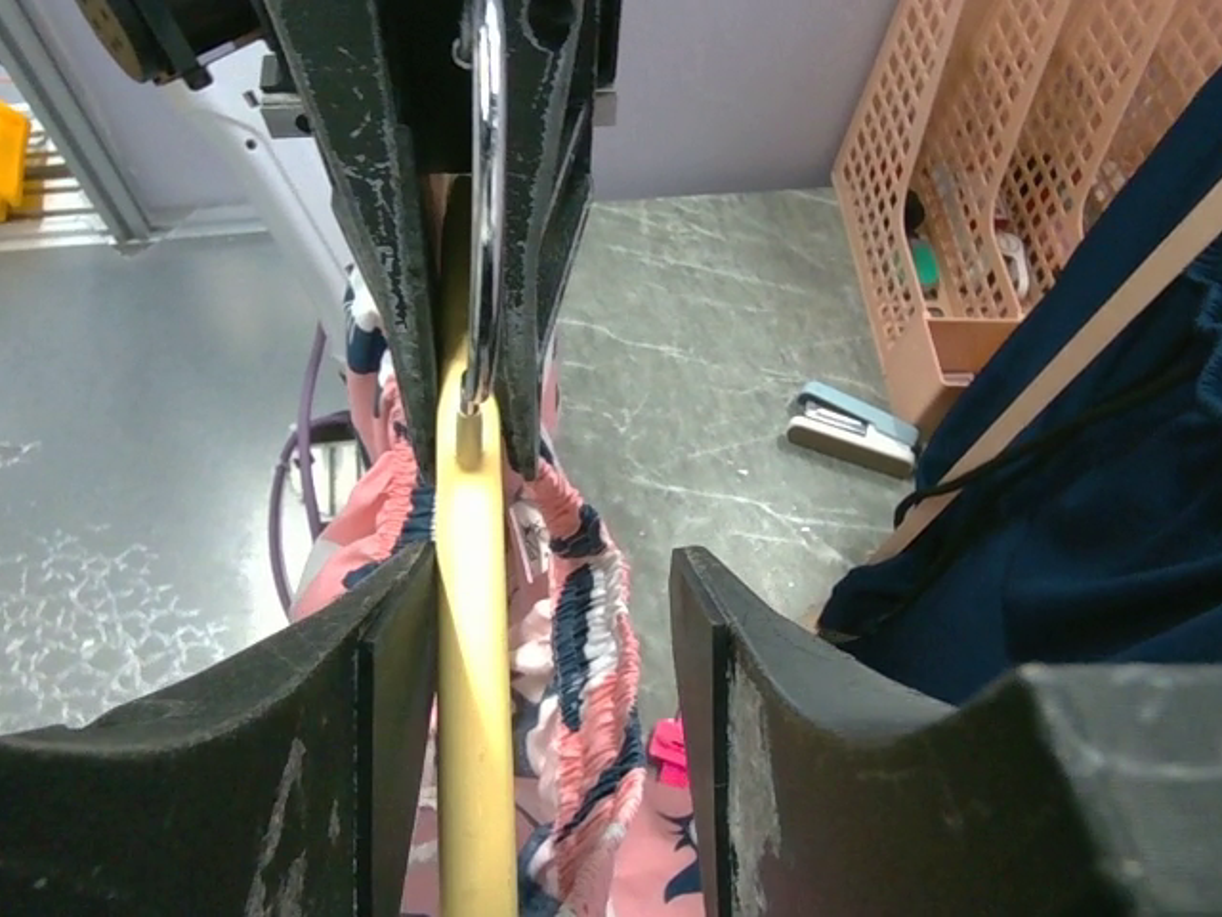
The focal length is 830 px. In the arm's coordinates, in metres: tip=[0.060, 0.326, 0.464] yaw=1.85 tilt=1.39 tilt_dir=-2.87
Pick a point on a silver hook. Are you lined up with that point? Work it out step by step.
Silver hook: pixel (489, 62)
Where the gripper would land if lowered straight down: (536, 827)
Offset right in the image ≈ -0.014 m
Offset up in the image ≈ 0.060 m
Image right, in the arm's axes = (cos(yaw), sin(yaw)) = (cos(1.85), sin(1.85)) = (-0.276, 0.961)
Image up, in the arm's axes = (-sin(yaw), cos(yaw)) = (-0.961, -0.276)
Move = offset right × image right + offset up × image up = -0.014 × (-0.276, 0.961) + 0.060 × (-0.961, -0.276) = (-0.054, -0.030) m
Target = tip + move = (0.060, 0.326) + (-0.054, -0.030) = (0.006, 0.296) m
Distance to move = √((-0.054)² + (-0.030)²) = 0.062 m
Lined up (within 0.02 m)? 0.062 ≥ 0.02, so no
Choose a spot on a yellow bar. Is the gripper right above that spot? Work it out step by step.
Yellow bar: pixel (472, 679)
Where the gripper would land if lowered straight down: (536, 827)
Offset right in the image ≈ -0.013 m
Offset up in the image ≈ -0.024 m, after correcting for the viewing angle (in raw pixels, the point is above the landing spot)
Image right, in the arm's axes = (cos(yaw), sin(yaw)) = (cos(1.85), sin(1.85)) = (-0.276, 0.961)
Image up, in the arm's axes = (-sin(yaw), cos(yaw)) = (-0.961, -0.276)
Move = offset right × image right + offset up × image up = -0.013 × (-0.276, 0.961) + (-0.024) × (-0.961, -0.276) = (0.027, -0.006) m
Target = tip + move = (0.060, 0.326) + (0.027, -0.006) = (0.087, 0.320) m
Distance to move = √(0.027² + (-0.006)²) = 0.028 m
Lined up (within 0.02 m)? 0.028 ≥ 0.02, so no
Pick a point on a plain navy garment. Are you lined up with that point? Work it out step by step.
Plain navy garment: pixel (1169, 539)
Where the gripper would land if lowered straight down: (536, 827)
Offset right in the image ≈ 0.238 m
Offset up in the image ≈ 0.072 m
Image right, in the arm's axes = (cos(yaw), sin(yaw)) = (cos(1.85), sin(1.85)) = (-0.276, 0.961)
Image up, in the arm's axes = (-sin(yaw), cos(yaw)) = (-0.961, -0.276)
Move = offset right × image right + offset up × image up = 0.238 × (-0.276, 0.961) + 0.072 × (-0.961, -0.276) = (-0.135, 0.209) m
Target = tip + move = (0.060, 0.326) + (-0.135, 0.209) = (-0.075, 0.535) m
Distance to move = √((-0.135)² + 0.209²) = 0.249 m
Lined up (within 0.02 m)? 0.249 ≥ 0.02, so no
